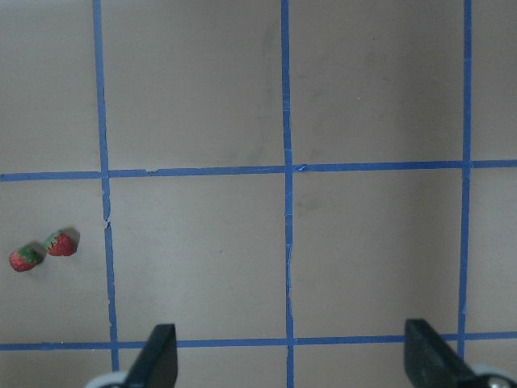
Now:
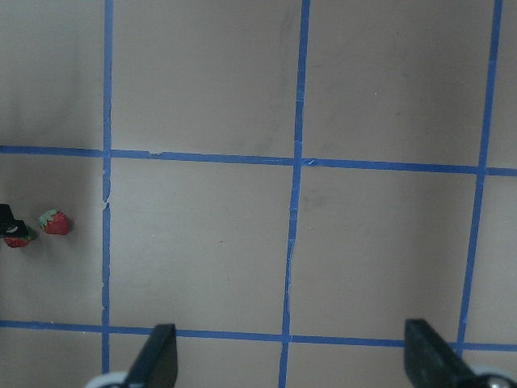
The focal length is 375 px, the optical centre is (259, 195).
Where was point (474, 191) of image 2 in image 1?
[461, 184]
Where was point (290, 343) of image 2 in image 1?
[295, 346]
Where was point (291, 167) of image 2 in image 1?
[283, 175]
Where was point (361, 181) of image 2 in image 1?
[351, 183]
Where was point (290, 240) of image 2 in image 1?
[287, 245]
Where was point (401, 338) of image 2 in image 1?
[403, 335]
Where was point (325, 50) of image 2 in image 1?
[306, 61]
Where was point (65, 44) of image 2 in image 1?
[58, 73]
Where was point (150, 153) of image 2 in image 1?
[146, 171]
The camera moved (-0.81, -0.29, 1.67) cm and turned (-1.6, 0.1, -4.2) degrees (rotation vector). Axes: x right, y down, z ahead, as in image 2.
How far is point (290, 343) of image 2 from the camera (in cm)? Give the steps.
Match in image 1: (295, 346)
Lens distortion: small
Without the rotation = (295, 346) rotated by (1.6, -0.1, 4.2) degrees = (283, 336)
Shift in x = 283 - 290 = -7 px, too small to triangulate
Depth ≈ 50.9 cm
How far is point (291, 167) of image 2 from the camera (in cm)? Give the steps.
Match in image 1: (283, 175)
Lens distortion: small
Without the rotation = (283, 175) rotated by (1.6, -0.1, 4.2) degrees = (284, 166)
Shift in x = 284 - 291 = -7 px, too small to triangulate
Depth ≈ 48.1 cm
